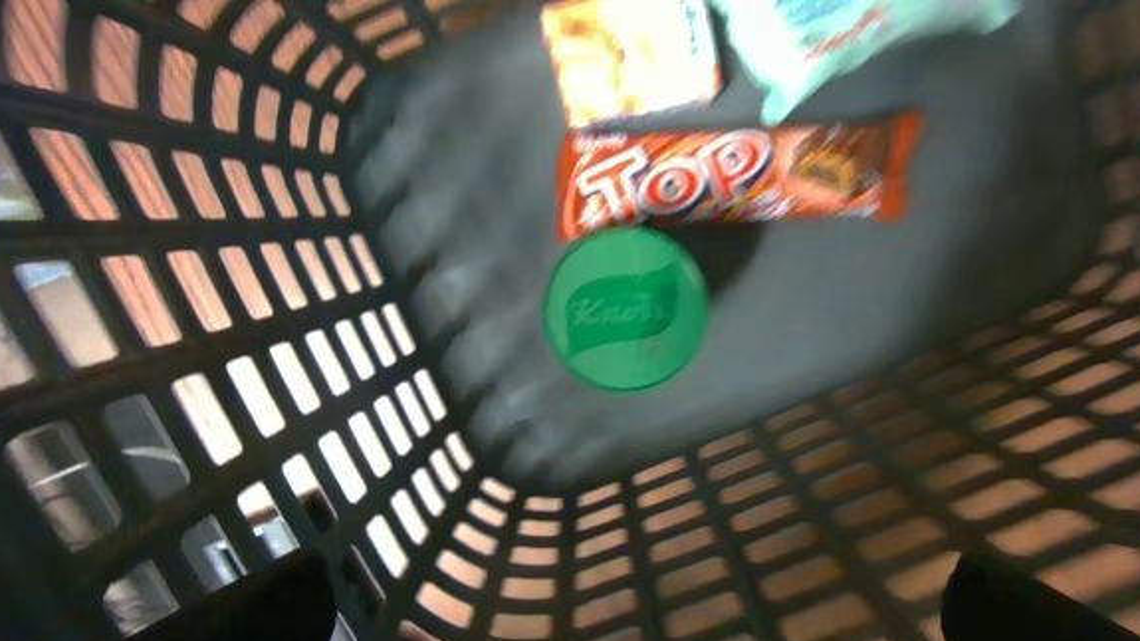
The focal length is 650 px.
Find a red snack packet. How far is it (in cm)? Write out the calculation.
Pixel: (784, 171)
Edges: (560, 188), (907, 165)
Apparent size = √((907 - 560)² + (188 - 165)²) = 348 px
True size ≈ 17.2 cm
Depth = focal length × true size / apparent size = 650 × 17.2 / 348 = 32.1 cm
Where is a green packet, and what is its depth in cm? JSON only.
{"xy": [801, 40], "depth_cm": 28.8}
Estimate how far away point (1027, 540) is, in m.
0.190
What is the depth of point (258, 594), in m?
0.081
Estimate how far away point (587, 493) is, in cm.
33.5
